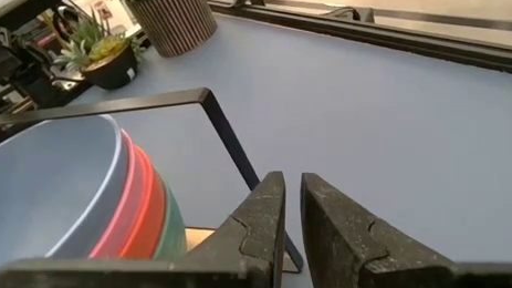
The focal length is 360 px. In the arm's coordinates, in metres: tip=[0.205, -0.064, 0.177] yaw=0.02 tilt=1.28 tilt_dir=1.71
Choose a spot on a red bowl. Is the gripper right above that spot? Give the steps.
Red bowl: at (146, 230)
Where the gripper would land: below the image
Offset right in the image ~ -0.093 m
Offset up in the image ~ 0.037 m
Image right, in the arm's axes = (cos(yaw), sin(yaw)) = (cos(0.02), sin(0.02)) = (1.000, 0.020)
Image up, in the arm's axes = (-sin(yaw), cos(yaw)) = (-0.020, 1.000)
Move = offset right * image right + offset up * image up = -0.093 * (1.000, 0.020) + 0.037 * (-0.020, 1.000) = (-0.094, 0.035) m
Goal = tip + move = (0.205, -0.064) + (-0.094, 0.035) = (0.111, -0.029) m
Distance to move = sqrt((-0.094)**2 + 0.035**2) = 0.100 m
Lined up (within 0.02 m)? 0.100 >= 0.02, so no
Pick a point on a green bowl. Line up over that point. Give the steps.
Green bowl: at (170, 249)
Where the gripper would land: below the image
Offset right in the image ~ -0.095 m
Offset up in the image ~ 0.042 m
Image right, in the arm's axes = (cos(yaw), sin(yaw)) = (cos(0.02), sin(0.02)) = (1.000, 0.020)
Image up, in the arm's axes = (-sin(yaw), cos(yaw)) = (-0.020, 1.000)
Move = offset right * image right + offset up * image up = -0.095 * (1.000, 0.020) + 0.042 * (-0.020, 1.000) = (-0.096, 0.040) m
Goal = tip + move = (0.205, -0.064) + (-0.096, 0.040) = (0.109, -0.024) m
Distance to move = sqrt((-0.096)**2 + 0.040**2) = 0.104 m
Lined up before the move (within 0.02 m)? 0.104 >= 0.02, so no
